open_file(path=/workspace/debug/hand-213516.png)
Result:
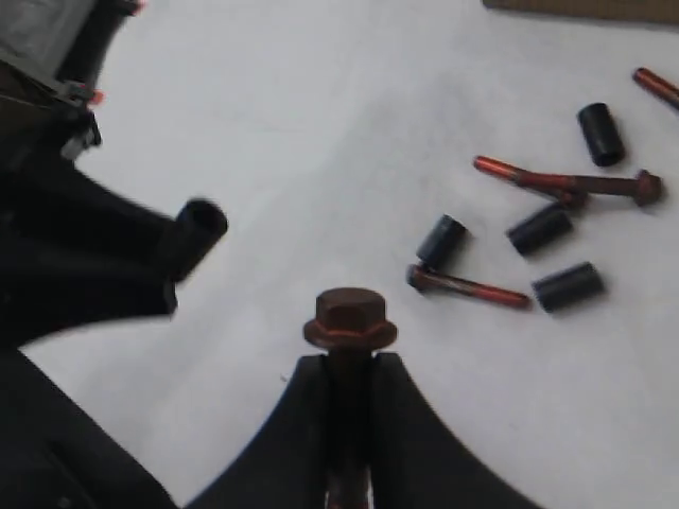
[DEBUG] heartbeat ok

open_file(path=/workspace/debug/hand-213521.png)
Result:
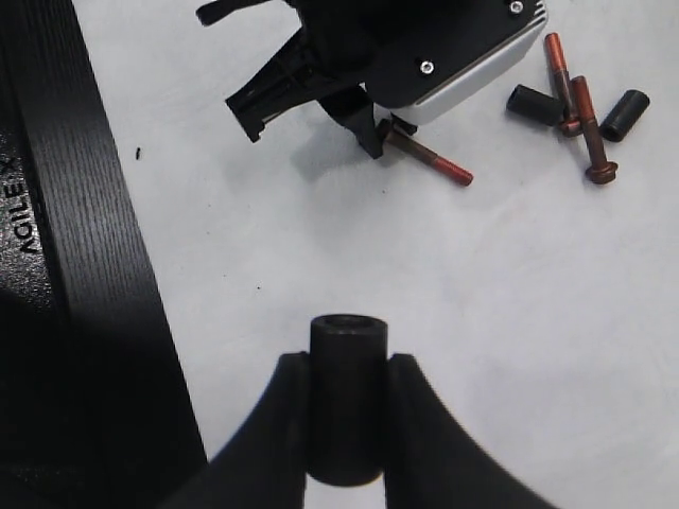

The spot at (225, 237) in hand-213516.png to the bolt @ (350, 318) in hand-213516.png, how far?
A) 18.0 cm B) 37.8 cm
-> B)
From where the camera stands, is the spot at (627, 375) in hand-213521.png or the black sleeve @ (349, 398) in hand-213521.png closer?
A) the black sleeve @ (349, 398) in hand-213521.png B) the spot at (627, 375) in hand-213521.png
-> A)
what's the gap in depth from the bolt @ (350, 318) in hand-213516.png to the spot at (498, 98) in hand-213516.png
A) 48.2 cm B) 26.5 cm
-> B)
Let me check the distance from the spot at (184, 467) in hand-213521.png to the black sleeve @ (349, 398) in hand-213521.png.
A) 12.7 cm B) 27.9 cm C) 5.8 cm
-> B)
